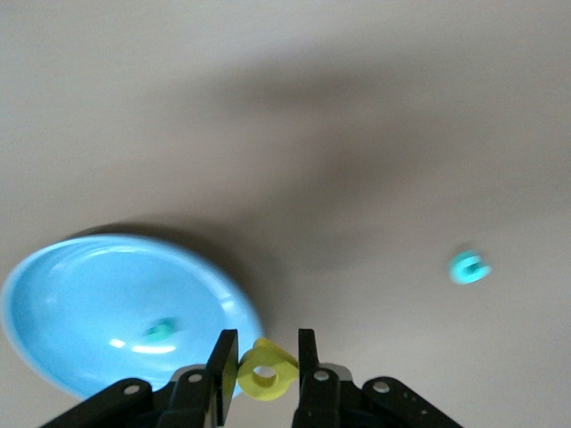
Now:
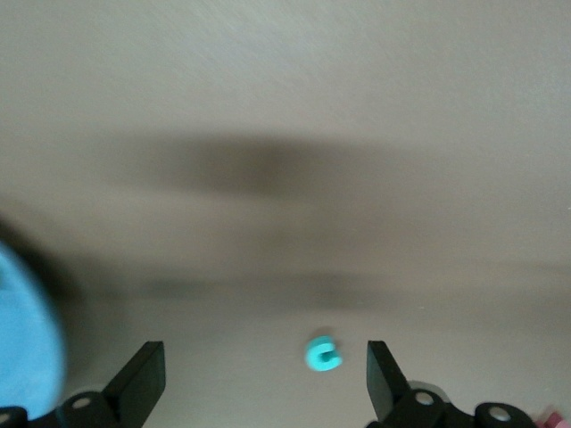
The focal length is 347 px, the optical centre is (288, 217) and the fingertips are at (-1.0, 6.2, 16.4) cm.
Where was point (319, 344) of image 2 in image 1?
[462, 260]
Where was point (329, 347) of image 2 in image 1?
[473, 260]
